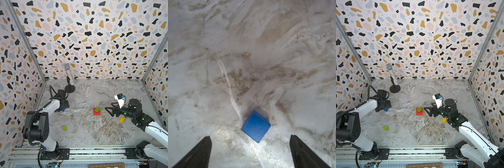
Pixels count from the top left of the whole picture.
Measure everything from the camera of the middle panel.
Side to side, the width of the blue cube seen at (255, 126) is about 32 millimetres.
